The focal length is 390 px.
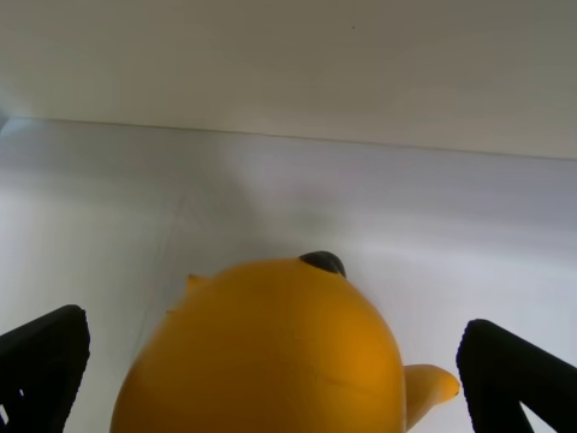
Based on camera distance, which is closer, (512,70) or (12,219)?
(512,70)

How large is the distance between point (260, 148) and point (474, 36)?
0.412 ft

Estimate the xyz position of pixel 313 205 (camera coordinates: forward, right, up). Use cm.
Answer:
(22.3, 1.3, 0.6)

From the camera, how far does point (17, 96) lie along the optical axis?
0.824 ft

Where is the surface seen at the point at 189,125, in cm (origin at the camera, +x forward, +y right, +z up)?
(25.1, -6.5, 6.0)

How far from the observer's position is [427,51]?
174mm

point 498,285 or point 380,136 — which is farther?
point 380,136

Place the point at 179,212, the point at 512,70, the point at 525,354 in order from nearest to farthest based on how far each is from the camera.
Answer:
the point at 525,354, the point at 512,70, the point at 179,212

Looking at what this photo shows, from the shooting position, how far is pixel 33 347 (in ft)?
0.243

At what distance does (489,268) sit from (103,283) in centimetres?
20.4

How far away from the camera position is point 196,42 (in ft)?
0.617

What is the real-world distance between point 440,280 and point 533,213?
62mm

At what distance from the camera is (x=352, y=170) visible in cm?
23.1

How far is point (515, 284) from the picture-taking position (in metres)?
0.196

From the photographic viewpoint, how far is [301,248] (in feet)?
0.696

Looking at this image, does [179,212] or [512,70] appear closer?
[512,70]

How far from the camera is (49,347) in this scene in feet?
0.258

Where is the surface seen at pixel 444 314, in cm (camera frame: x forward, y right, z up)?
(19.2, 7.3, -4.7)

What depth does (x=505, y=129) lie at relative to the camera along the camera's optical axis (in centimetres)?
21.1

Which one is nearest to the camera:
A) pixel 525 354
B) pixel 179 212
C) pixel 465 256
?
pixel 525 354

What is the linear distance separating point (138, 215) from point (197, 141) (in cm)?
6.1

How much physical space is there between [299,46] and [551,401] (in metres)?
0.161

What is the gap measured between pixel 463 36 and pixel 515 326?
5.13 inches
